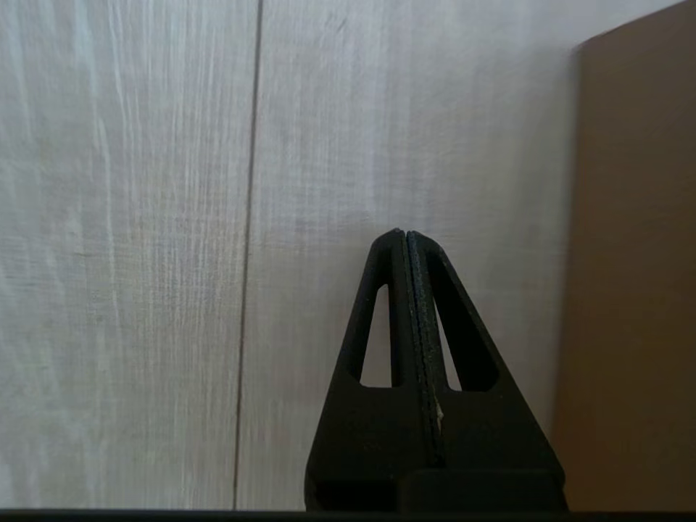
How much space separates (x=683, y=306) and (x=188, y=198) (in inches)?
5.72

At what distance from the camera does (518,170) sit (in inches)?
6.40

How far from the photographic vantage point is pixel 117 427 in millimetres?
154

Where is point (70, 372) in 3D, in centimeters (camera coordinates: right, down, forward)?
(-8.6, 3.5, 14.8)

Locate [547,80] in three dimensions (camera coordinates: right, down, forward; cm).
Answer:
(6.9, -6.2, 15.9)

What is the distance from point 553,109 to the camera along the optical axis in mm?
161

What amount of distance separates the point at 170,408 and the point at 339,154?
0.10 meters

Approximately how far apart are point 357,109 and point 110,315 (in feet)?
0.32

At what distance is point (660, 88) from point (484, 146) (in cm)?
5.2

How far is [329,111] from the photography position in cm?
14.3

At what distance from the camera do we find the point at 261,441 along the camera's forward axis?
16.4 centimetres

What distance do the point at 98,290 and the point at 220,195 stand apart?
0.153 ft

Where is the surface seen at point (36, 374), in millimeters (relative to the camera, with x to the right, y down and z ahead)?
(-96, 35, 146)

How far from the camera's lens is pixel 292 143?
14.3 centimetres

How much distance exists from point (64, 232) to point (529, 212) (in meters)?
0.15

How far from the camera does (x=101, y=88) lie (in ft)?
0.43

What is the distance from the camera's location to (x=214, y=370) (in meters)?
0.15

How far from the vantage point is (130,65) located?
131 millimetres
